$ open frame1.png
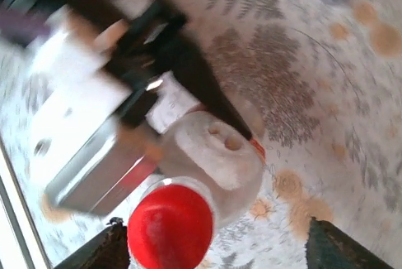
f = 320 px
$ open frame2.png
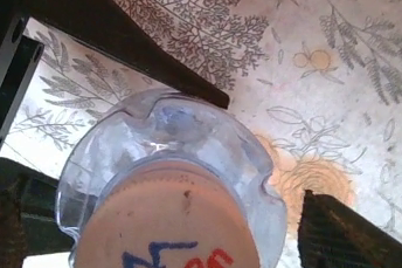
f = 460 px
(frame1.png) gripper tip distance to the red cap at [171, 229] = 2.0 cm.
